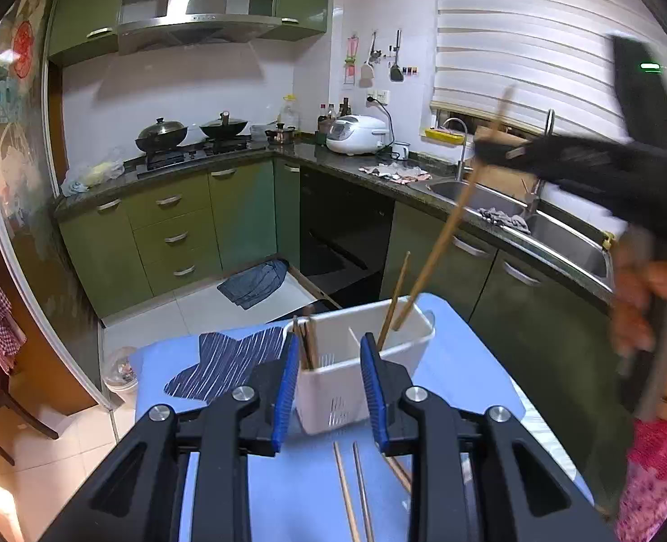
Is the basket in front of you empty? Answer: No, there are sticks in it.
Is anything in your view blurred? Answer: Yes, the black device and hand on the right look blurred, while most of the kitchen is fairly clear.
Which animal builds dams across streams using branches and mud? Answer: The beaver.
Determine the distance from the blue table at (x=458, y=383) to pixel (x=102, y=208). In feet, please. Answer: ~5.0 feet.
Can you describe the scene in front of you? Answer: I'm in a kitchen with green cabinets, dark countertops, a stove with two lidded pans and a sink under a window blind. In front of me is a blue-covered surface with a white basket holding some sticks, and more sticks lie beside it. On the right, a person's hand is by a black gripper-like device that seems to be holding another stick.
